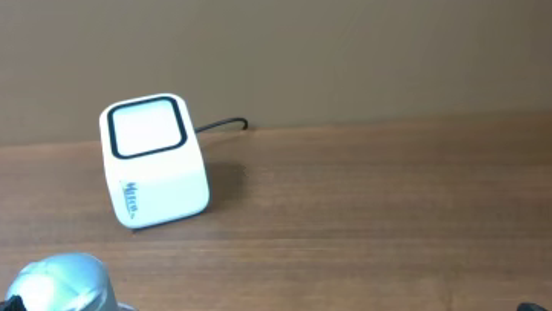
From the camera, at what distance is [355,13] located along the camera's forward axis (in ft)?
1.859

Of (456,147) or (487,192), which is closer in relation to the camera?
(487,192)

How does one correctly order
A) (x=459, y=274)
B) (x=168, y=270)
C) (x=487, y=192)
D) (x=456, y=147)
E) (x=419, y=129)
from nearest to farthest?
(x=459, y=274) → (x=168, y=270) → (x=487, y=192) → (x=456, y=147) → (x=419, y=129)

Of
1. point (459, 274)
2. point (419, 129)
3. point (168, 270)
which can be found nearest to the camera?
point (459, 274)

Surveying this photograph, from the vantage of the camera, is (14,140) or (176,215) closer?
(176,215)

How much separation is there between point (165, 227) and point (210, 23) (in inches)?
10.10

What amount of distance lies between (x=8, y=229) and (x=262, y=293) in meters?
0.287

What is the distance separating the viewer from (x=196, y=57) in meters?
0.610

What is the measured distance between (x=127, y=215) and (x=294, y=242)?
0.515ft

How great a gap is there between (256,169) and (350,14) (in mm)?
208

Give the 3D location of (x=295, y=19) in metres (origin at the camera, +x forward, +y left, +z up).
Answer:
(0.576, -0.023, 0.159)

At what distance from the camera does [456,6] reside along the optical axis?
0.553 meters

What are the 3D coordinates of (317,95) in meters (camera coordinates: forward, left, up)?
(0.620, -0.051, 0.075)

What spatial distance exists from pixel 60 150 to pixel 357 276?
0.455 metres

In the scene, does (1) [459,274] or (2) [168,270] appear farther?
(2) [168,270]

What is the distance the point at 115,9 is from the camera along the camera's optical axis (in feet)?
1.936

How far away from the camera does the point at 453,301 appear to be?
346 millimetres

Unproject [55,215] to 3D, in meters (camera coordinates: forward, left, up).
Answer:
(0.509, 0.228, -0.062)

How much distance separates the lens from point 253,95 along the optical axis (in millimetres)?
627

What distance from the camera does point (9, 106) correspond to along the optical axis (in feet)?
2.186

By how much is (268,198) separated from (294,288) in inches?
5.23

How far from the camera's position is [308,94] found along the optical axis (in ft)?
2.032

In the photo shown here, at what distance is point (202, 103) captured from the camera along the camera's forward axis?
2.100 feet
